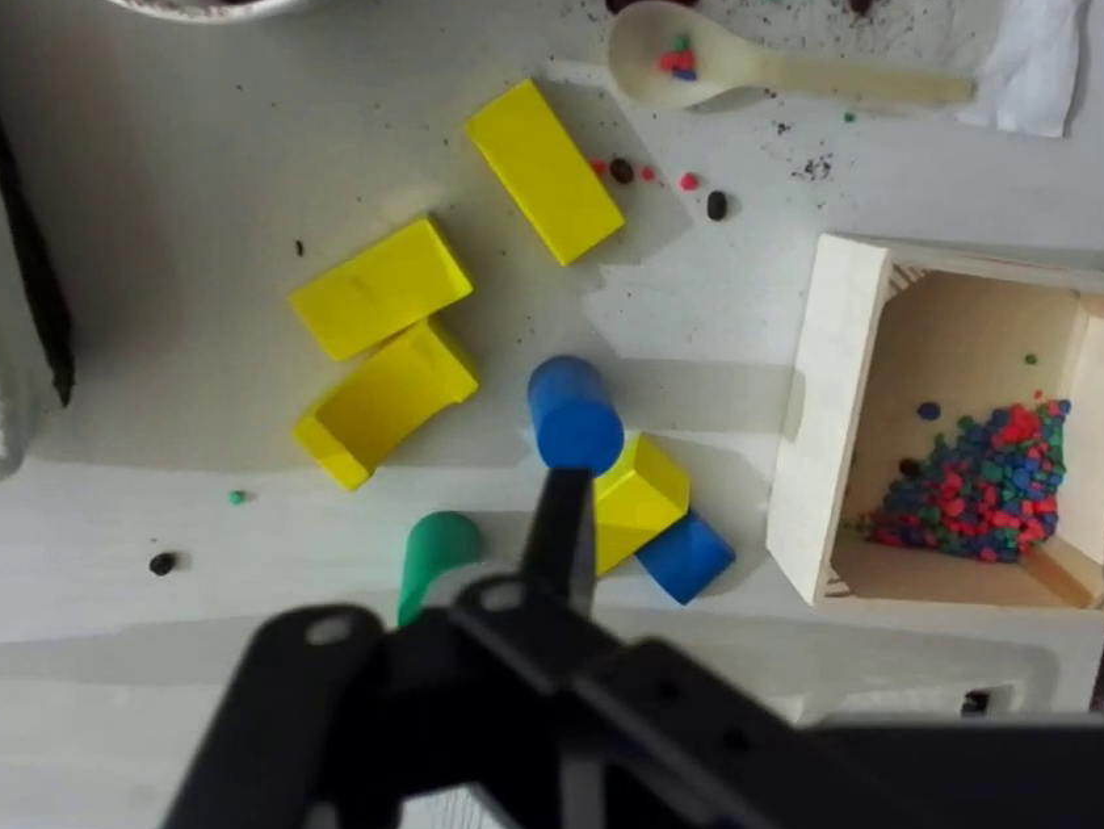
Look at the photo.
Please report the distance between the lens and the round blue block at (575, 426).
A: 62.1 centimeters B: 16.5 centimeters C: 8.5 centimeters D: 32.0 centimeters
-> D
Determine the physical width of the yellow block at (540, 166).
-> 2.8 centimeters
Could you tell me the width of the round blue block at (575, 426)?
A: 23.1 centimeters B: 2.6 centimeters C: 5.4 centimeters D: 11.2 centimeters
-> B
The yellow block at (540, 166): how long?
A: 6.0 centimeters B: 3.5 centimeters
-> A
